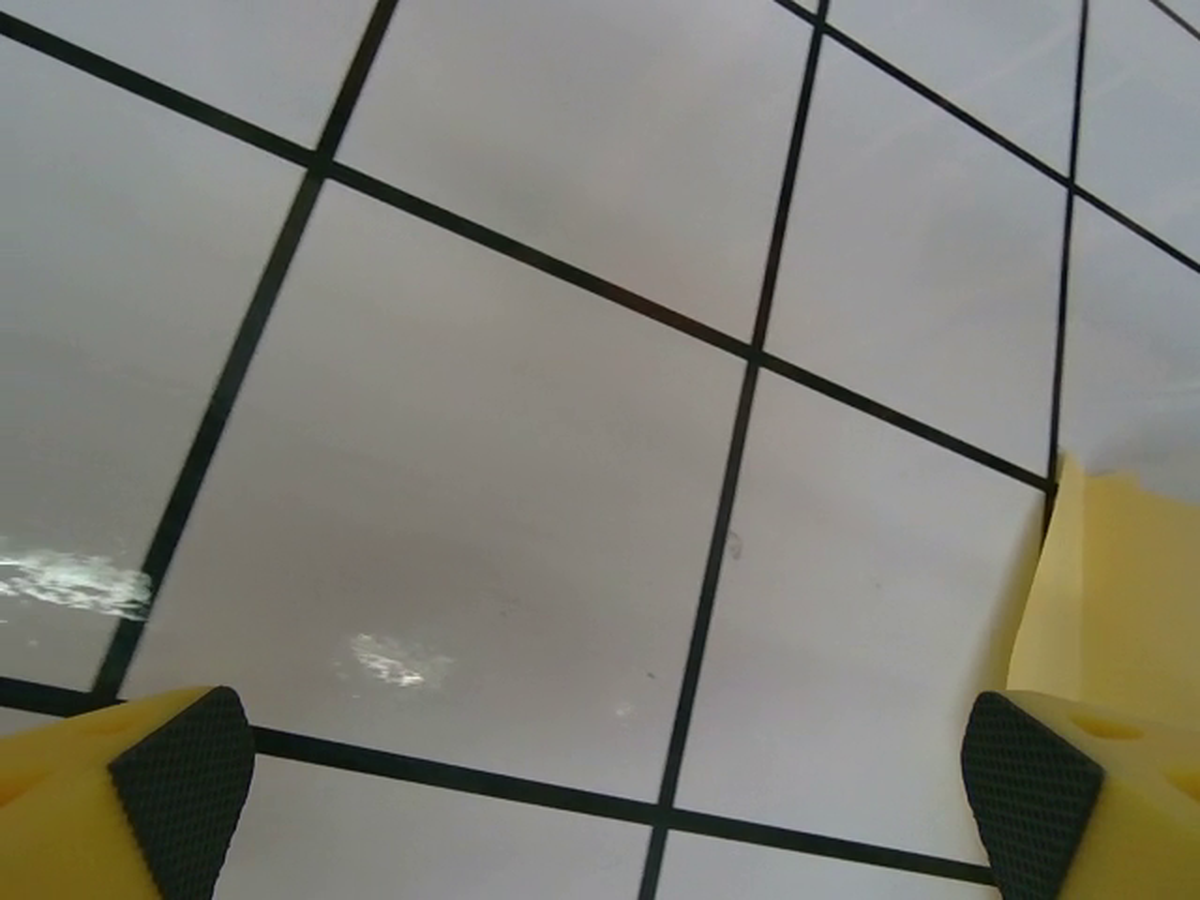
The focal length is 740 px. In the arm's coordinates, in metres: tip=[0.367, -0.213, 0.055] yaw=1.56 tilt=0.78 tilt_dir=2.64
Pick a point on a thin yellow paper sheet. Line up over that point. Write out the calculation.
Thin yellow paper sheet: pixel (1110, 627)
Going straight down, the gripper lands at: (497, 688)
Offset right in the picture ≈ 0.173 m
Offset up in the picture ≈ 0.010 m
Picture right, in the arm's axes = (cos(yaw), sin(yaw)) = (cos(1.56), sin(1.56)) = (0.011, 1.000)
Picture up, in the arm's axes = (-sin(yaw), cos(yaw)) = (-1.000, 0.011)
Move = offset right × picture right + offset up × picture up = 0.173 × (0.011, 1.000) + 0.010 × (-1.000, 0.011) = (-0.008, 0.173) m
Goal = tip + move = (0.367, -0.213) + (-0.008, 0.173) = (0.359, -0.040) m
Distance to move = √((-0.008)² + 0.173²) = 0.173 m
Lined up before the move (within 0.02 m)? 0.173 ≥ 0.02, so no
